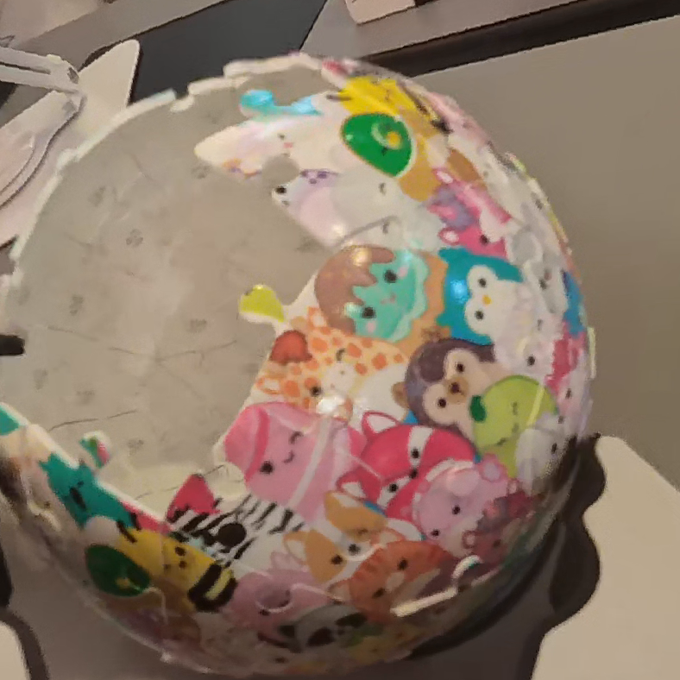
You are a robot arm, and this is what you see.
**please estimate depth for the puzzle ball at pixel (x=362, y=362)**
Looks like 10.1 cm.

**Tell me the distance from the viewpoint to the point at (x=359, y=152).**
About 11.3 cm.

**The point at (x=455, y=396) — depth?**
Estimated at 10.3 cm.

**does the point at (x=627, y=410) exceed 50 cm in distance from the camera**
No

